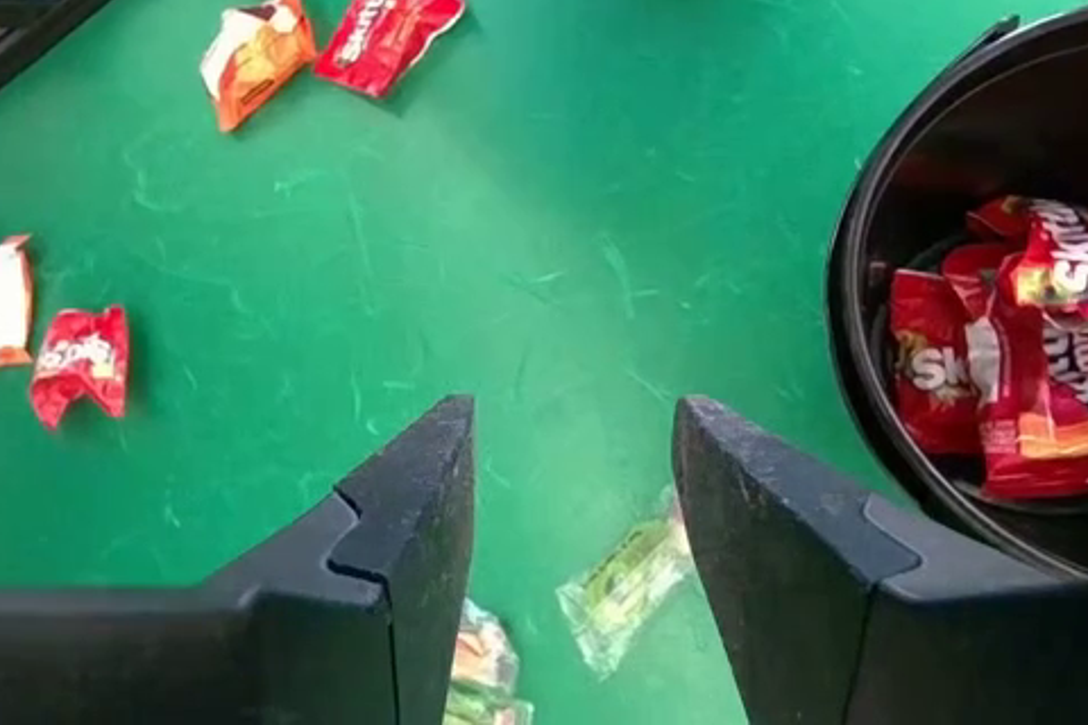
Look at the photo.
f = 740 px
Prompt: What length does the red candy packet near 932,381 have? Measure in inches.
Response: 2.5 in.

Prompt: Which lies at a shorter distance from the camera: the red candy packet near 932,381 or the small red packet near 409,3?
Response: The red candy packet.

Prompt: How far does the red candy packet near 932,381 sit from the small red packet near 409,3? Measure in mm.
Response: 298 mm.

